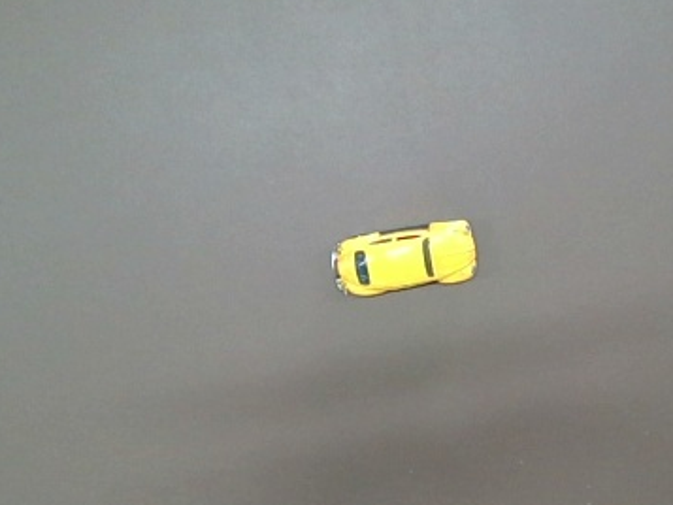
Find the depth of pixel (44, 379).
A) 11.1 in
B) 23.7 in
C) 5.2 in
B) 23.7 in
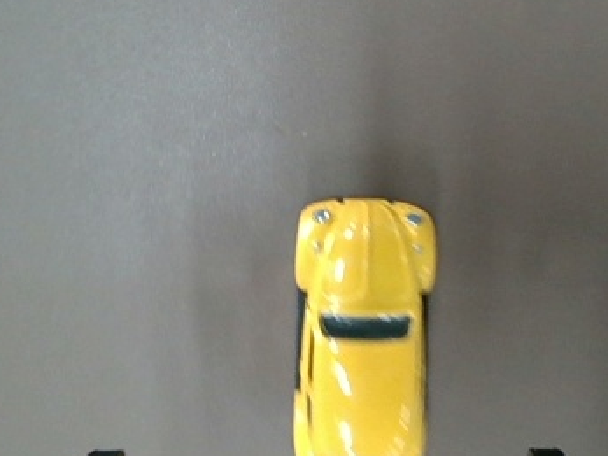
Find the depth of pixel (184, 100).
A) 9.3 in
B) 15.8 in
A) 9.3 in
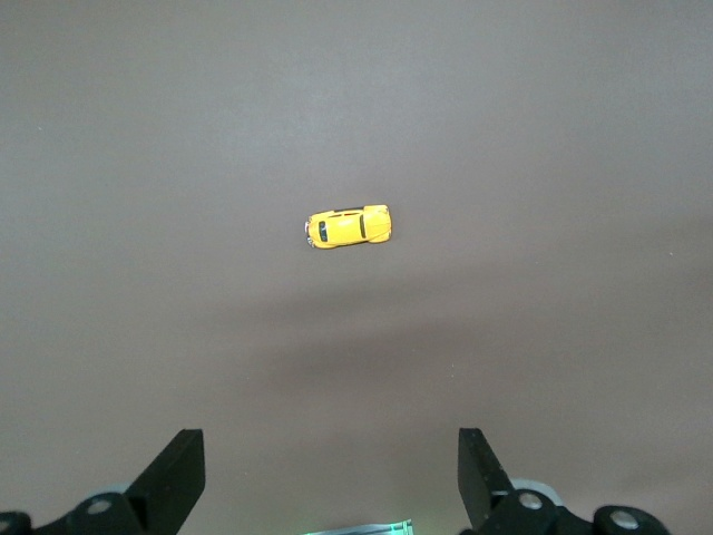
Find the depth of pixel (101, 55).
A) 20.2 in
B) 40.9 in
A) 20.2 in
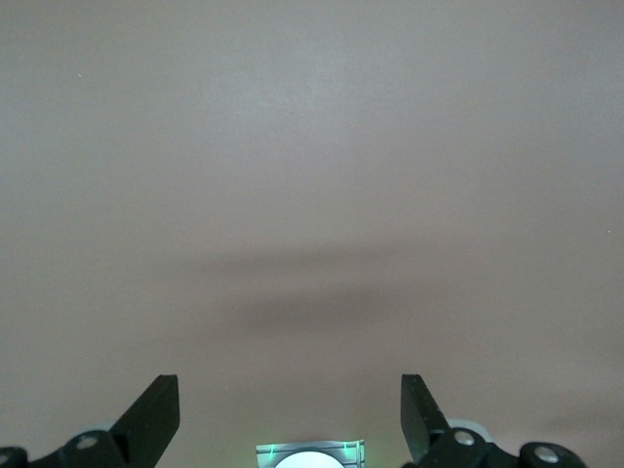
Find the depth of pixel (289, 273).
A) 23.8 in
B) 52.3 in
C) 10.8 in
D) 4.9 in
A) 23.8 in
